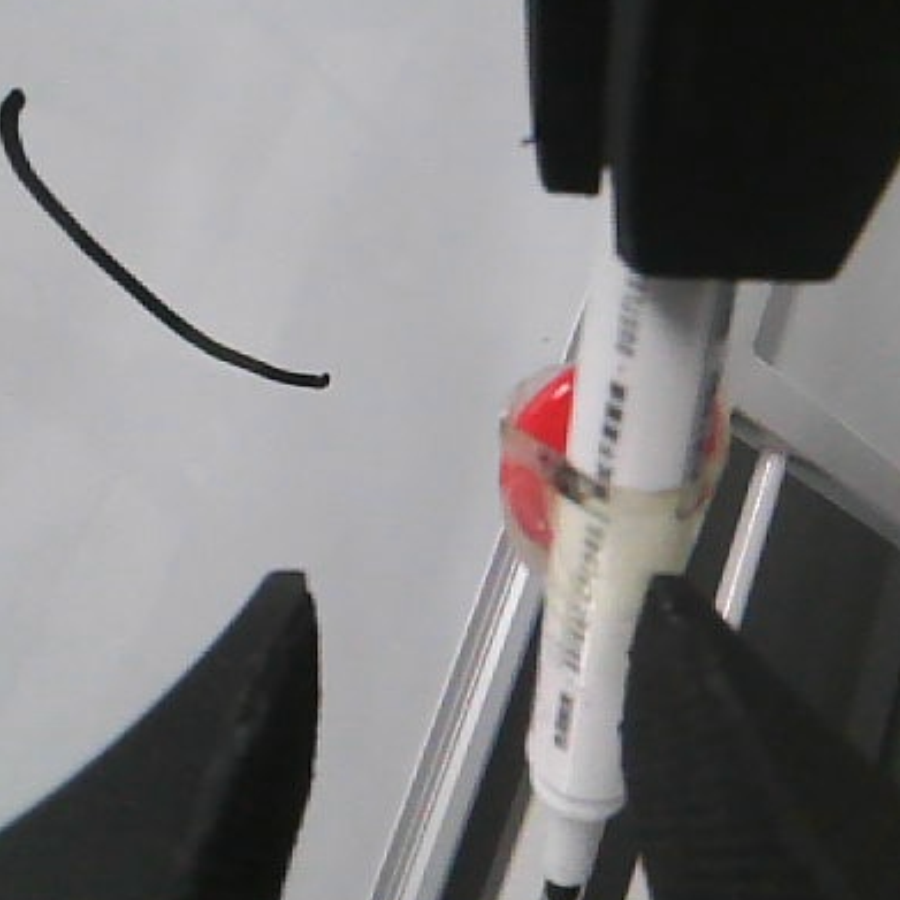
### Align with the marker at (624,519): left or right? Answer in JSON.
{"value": "right"}

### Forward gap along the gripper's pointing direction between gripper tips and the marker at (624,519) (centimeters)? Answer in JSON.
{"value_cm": 0.6}

